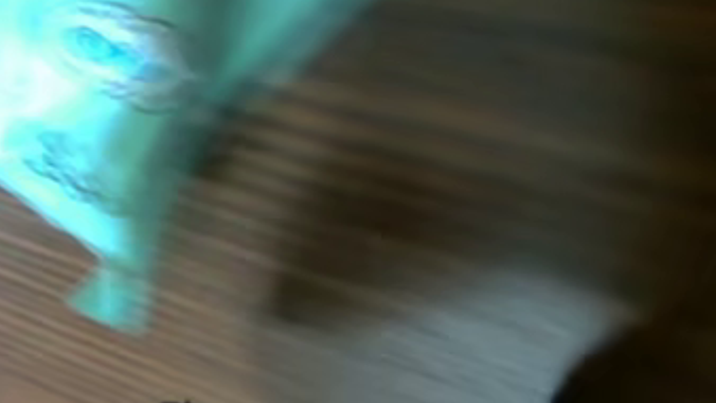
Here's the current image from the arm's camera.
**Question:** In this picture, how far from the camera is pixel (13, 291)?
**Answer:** It's 13.7 centimeters away.

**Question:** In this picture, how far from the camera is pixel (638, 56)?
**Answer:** It's 7.3 centimeters away.

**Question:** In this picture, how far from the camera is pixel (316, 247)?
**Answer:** It's 10.1 centimeters away.

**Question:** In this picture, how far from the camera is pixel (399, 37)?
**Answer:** It's 8.3 centimeters away.

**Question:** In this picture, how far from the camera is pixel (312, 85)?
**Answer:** It's 9.1 centimeters away.

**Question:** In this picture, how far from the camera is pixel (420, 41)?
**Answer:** It's 8.2 centimeters away.

